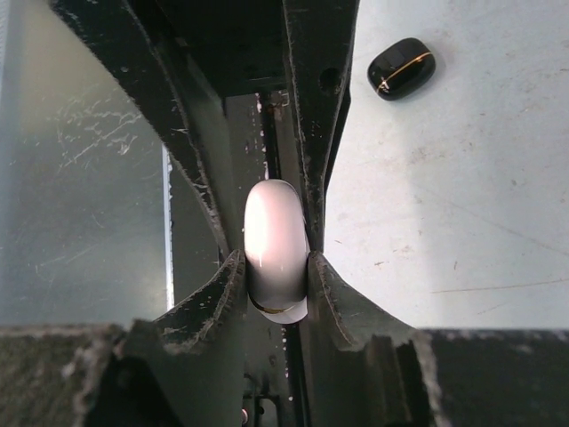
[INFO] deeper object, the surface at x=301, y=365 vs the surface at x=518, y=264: the surface at x=301, y=365
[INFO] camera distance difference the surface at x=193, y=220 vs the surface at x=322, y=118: 27.0 centimeters
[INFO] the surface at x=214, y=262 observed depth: 37.7 centimeters
